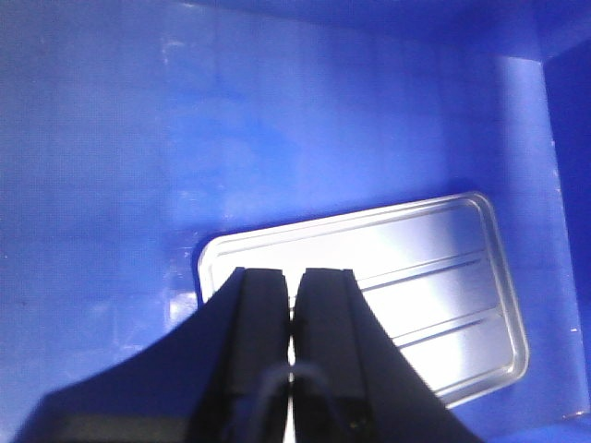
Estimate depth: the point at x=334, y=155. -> 12.4 inches.
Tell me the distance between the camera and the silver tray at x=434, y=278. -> 13.0 inches.
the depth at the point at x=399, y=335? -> 12.3 inches.
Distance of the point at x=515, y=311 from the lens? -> 14.0 inches.
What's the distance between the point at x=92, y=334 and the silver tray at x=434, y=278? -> 8.9 inches.
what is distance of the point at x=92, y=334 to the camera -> 9.7 inches.
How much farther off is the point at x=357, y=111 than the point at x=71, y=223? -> 3.1 inches.
